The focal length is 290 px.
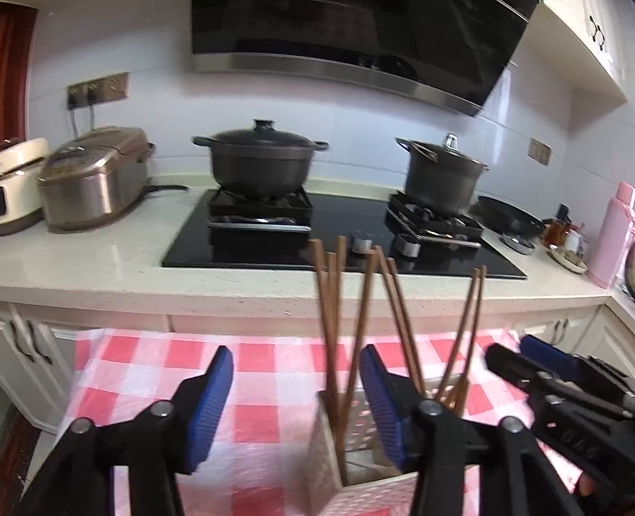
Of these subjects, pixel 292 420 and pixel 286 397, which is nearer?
pixel 292 420

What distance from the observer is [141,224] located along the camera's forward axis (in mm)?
564

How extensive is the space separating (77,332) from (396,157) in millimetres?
1032

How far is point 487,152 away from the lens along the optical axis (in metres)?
0.980

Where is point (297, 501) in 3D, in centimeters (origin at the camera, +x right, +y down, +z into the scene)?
(-1.6, 25.6, 22.8)

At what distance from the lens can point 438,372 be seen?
0.430m

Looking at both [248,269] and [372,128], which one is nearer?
[248,269]

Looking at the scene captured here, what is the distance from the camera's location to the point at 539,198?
3.663 ft

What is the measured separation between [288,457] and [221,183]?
20.34 inches

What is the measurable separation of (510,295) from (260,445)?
54.0 centimetres

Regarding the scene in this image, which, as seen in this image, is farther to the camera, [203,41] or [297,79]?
[297,79]

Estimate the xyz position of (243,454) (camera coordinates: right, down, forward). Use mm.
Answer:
(-83, 225, 272)

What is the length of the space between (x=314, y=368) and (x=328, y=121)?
74.9cm

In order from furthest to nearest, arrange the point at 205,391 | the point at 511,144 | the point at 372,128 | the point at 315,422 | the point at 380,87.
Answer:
the point at 511,144
the point at 372,128
the point at 380,87
the point at 315,422
the point at 205,391

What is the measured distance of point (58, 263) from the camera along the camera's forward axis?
15.29 inches

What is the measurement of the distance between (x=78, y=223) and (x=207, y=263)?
371 mm

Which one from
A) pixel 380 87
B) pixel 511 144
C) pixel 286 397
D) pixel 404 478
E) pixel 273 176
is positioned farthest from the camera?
pixel 511 144

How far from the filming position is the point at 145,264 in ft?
1.403

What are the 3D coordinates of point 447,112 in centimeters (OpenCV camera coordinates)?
(47.4, -53.4, 88.8)

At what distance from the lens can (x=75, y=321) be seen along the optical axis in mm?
381

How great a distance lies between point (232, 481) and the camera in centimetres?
23.7

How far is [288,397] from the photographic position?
35.9 cm

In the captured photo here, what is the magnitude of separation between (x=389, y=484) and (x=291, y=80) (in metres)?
0.949
